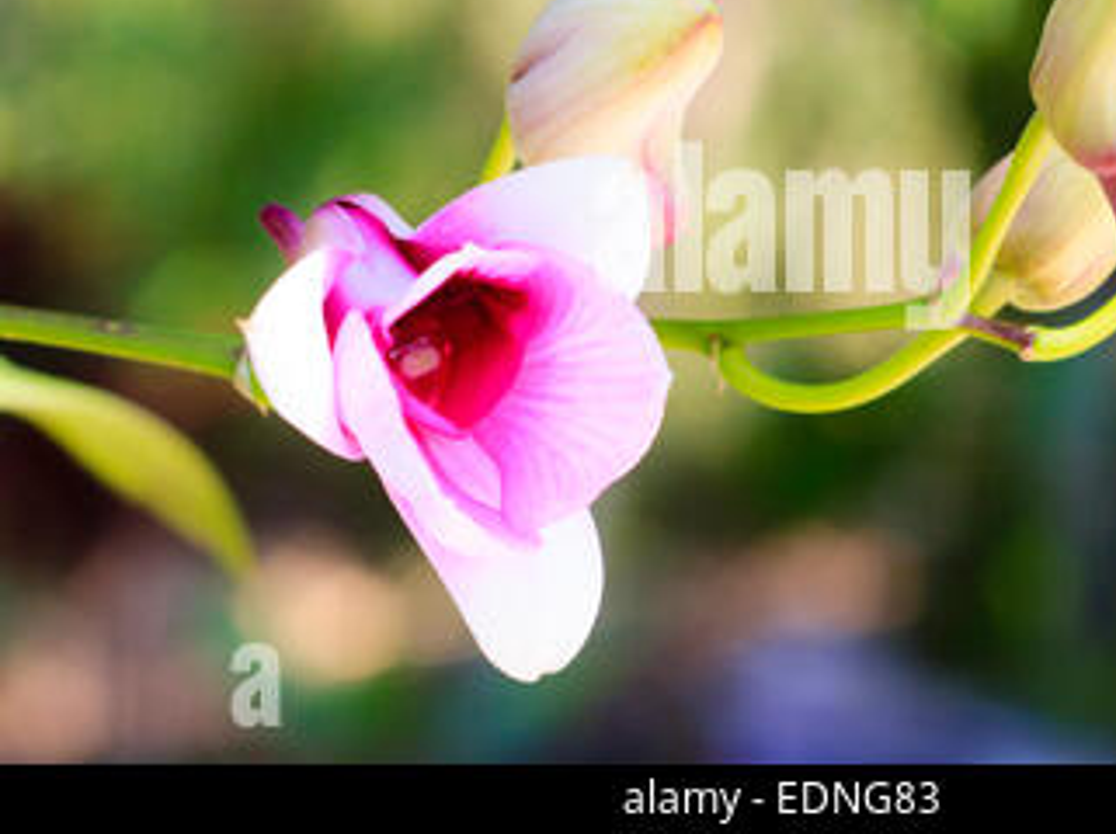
(1) Quick one: is the pink and white orchid under 10 centimeters wide? Write 1 for yes and 0 for no.
Solution: 1
